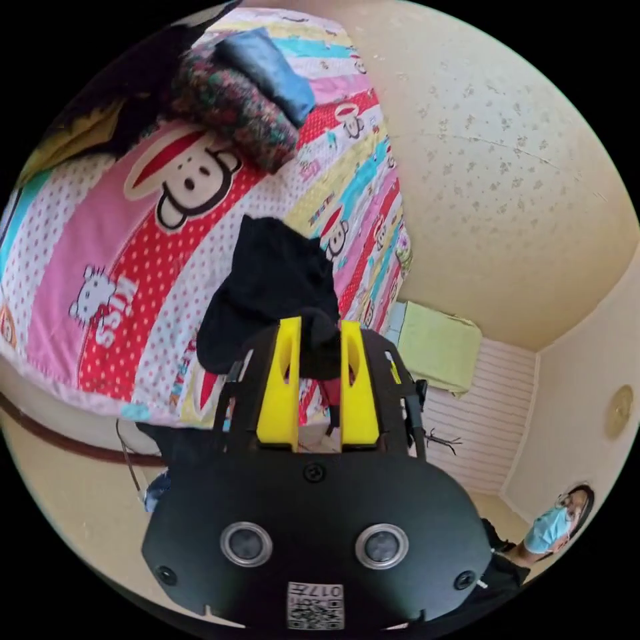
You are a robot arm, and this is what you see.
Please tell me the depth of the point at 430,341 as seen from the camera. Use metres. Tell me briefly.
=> Estimated at 2.24 m.
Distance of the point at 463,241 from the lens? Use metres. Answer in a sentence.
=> I'd say 1.26 m.
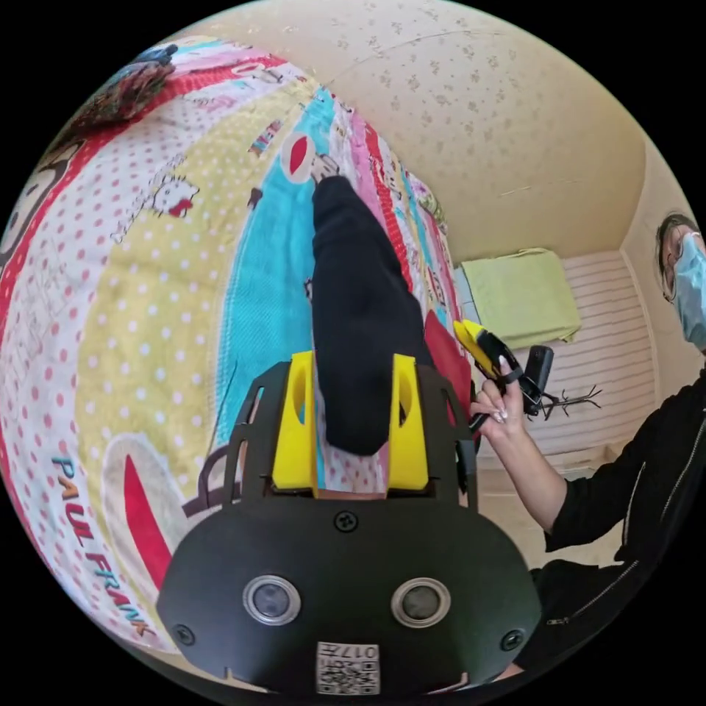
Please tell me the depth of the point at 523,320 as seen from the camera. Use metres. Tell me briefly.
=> Estimated at 1.65 m.
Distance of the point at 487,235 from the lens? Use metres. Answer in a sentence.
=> I'd say 1.52 m.
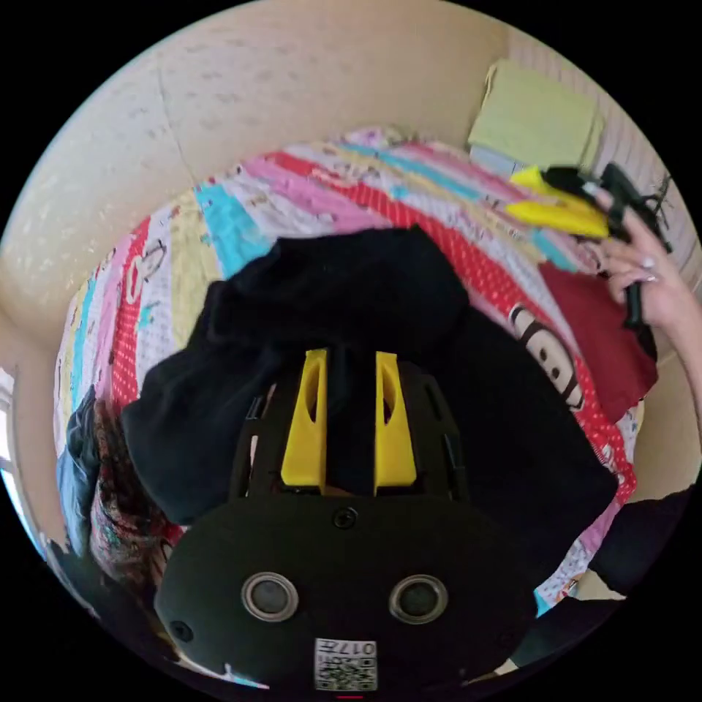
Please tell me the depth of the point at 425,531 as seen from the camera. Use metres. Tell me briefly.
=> Estimated at 0.04 m.
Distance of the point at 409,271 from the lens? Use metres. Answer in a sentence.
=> I'd say 0.26 m.
